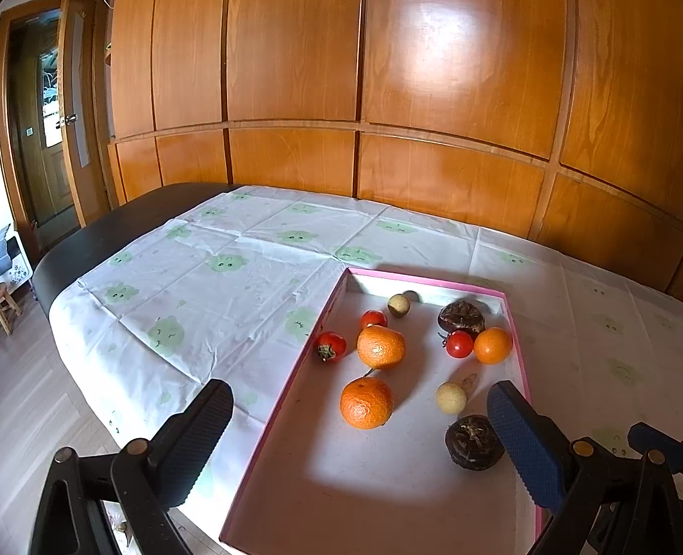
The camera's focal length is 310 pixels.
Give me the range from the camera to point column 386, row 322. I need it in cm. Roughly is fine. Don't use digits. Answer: Twenty-nine centimetres
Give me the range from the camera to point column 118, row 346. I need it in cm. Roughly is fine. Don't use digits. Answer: Twenty-seven centimetres
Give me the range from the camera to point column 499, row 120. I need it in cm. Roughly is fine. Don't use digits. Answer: Forty-four centimetres
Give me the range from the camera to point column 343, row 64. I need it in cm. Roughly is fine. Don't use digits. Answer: Fifty centimetres
